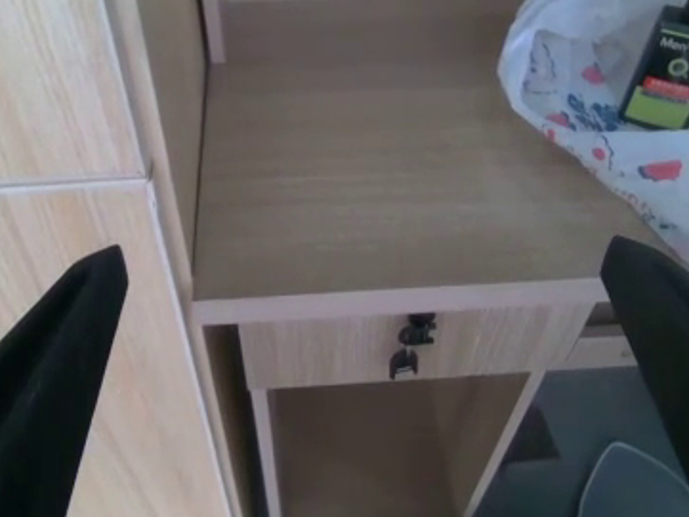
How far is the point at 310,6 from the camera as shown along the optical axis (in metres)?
0.756

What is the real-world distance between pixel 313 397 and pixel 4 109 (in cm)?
81.5

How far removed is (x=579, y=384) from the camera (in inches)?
48.51

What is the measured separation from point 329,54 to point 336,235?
0.893ft

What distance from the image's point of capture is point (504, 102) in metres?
0.642

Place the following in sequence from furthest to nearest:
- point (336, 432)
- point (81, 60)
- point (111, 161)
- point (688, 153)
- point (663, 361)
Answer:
point (336, 432)
point (688, 153)
point (111, 161)
point (81, 60)
point (663, 361)

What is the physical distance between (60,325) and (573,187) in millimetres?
523

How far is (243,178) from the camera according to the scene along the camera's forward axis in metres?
0.548

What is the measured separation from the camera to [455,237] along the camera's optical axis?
510 millimetres

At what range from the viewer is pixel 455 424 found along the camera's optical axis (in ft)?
3.047

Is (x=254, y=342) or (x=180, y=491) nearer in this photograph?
(x=254, y=342)

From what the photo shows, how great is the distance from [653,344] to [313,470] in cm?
93.1

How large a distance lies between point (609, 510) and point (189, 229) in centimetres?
95.0

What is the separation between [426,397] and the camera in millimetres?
1067

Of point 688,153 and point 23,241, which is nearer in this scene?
point 23,241

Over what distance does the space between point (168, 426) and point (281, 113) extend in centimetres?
31.7

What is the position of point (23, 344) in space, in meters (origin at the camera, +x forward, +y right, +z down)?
(0.095, -0.051, 0.014)

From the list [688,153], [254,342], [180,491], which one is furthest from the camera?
[180,491]

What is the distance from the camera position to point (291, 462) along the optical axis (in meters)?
0.986

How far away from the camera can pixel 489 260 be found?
1.624 feet

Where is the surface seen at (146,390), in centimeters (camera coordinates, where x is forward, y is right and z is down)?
(52.2, -17.1, 11.4)

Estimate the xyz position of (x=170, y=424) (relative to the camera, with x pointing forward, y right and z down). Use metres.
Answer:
(0.567, -0.162, 0.156)

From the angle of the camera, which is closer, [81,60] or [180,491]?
[81,60]
